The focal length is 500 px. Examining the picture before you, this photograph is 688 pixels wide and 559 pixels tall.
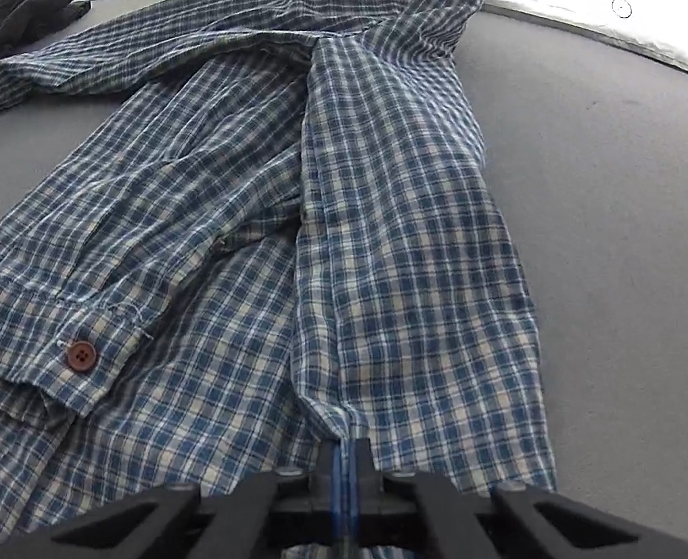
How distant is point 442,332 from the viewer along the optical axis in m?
0.19

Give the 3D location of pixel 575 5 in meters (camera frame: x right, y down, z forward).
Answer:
(0.294, -0.361, 0.532)

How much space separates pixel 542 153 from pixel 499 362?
0.21 m

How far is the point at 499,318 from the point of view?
19.2 centimetres

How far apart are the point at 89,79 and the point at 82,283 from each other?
263 millimetres

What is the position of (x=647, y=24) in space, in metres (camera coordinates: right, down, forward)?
(0.398, -0.350, 0.517)

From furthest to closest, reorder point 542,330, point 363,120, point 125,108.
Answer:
1. point 125,108
2. point 363,120
3. point 542,330

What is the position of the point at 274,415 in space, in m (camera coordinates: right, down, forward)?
(-0.024, 0.047, 0.172)

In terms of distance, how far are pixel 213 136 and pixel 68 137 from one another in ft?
0.54

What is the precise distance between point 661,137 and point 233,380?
1.349 feet

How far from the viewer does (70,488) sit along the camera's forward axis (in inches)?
6.09

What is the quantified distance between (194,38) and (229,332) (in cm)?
26.7

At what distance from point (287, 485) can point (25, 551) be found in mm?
54

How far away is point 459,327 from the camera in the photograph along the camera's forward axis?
7.51 inches

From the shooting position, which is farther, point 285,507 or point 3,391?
point 3,391

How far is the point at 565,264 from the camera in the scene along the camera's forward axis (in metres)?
0.26

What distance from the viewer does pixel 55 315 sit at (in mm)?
190

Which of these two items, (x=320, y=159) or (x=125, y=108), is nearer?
(x=320, y=159)

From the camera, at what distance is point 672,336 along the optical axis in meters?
0.22

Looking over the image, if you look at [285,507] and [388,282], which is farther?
[388,282]

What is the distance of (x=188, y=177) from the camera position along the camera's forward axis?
25.3 centimetres

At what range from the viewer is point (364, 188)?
233 mm

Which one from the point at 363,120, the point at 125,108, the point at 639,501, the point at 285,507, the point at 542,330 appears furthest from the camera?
the point at 125,108
